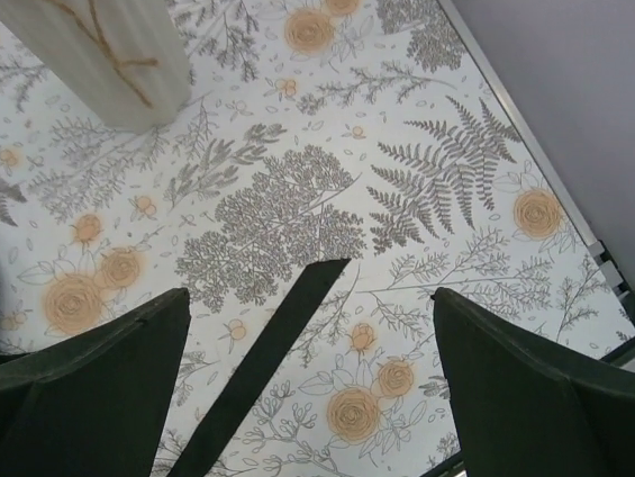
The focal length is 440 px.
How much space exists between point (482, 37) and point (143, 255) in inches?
13.37

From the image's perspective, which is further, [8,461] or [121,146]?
[121,146]

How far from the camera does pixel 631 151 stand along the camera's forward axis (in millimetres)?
327

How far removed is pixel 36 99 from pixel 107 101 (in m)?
0.10

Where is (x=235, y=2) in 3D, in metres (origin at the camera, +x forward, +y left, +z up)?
(0.361, 0.067, 0.193)

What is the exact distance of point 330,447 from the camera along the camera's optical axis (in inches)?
12.59

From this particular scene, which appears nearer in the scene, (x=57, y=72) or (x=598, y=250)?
(x=57, y=72)

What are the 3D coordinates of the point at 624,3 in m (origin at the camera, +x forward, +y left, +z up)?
(0.282, -0.196, 0.149)

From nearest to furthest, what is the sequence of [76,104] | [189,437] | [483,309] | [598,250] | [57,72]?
1. [483,309]
2. [57,72]
3. [189,437]
4. [76,104]
5. [598,250]

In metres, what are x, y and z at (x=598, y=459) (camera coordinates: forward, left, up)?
(0.063, -0.041, -0.032)

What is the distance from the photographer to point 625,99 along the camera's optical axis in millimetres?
310

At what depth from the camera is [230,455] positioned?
1.027ft

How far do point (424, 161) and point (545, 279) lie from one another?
136 mm

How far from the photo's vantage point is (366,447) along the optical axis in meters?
0.32

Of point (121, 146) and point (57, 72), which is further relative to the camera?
point (121, 146)

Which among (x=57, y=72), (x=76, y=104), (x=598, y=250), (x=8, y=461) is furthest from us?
(x=598, y=250)

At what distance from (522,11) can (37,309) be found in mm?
432

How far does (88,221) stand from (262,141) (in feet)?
0.47

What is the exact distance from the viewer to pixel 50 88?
338 mm

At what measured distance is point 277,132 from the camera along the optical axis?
1.146 ft

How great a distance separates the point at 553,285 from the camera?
353mm

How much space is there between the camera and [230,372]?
0.32 meters

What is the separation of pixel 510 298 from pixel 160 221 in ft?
0.91
